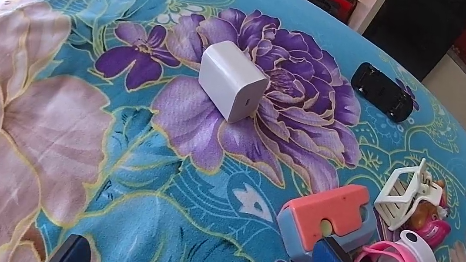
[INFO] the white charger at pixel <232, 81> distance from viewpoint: 161 millimeters
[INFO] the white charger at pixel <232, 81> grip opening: 54 millimeters
